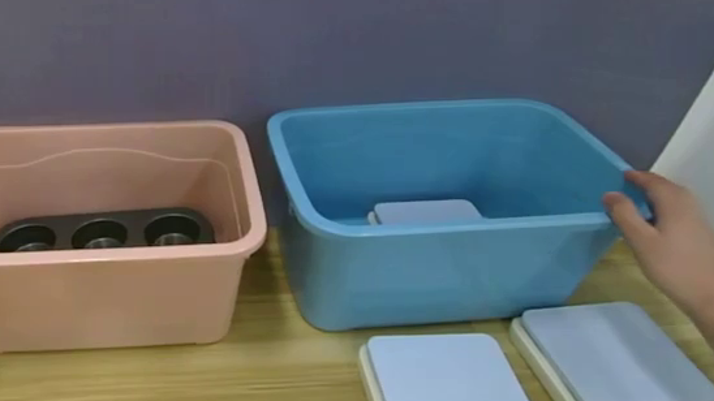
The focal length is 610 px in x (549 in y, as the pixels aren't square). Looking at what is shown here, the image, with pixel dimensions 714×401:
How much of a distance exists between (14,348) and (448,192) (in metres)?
0.54

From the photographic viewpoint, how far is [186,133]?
0.63 meters

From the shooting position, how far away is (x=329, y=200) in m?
0.76

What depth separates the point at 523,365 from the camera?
2.229ft

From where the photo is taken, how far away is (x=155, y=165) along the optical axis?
646 mm

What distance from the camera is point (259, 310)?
67.5cm

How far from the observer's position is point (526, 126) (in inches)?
29.93

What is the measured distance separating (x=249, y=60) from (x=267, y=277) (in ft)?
0.93

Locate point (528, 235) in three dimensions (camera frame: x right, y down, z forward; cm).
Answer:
(14.9, 3.3, 62.0)

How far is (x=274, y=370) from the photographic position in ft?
2.01

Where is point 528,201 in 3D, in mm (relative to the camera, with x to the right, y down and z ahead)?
(199, -1, 823)

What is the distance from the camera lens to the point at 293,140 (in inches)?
26.47

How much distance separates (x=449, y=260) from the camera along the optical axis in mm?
629

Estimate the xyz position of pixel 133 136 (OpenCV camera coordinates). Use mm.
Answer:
(-231, -73, 607)

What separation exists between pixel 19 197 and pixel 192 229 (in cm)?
20.1
